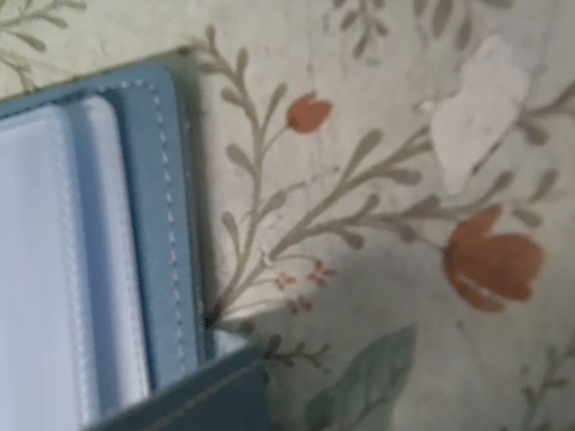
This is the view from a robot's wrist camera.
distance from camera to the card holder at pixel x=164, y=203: 8.5cm
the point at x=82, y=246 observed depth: 8.4cm
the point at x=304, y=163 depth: 8.4cm
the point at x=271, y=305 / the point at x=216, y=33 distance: 4.2cm
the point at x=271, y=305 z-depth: 8.6cm
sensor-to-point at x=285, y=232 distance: 8.5cm
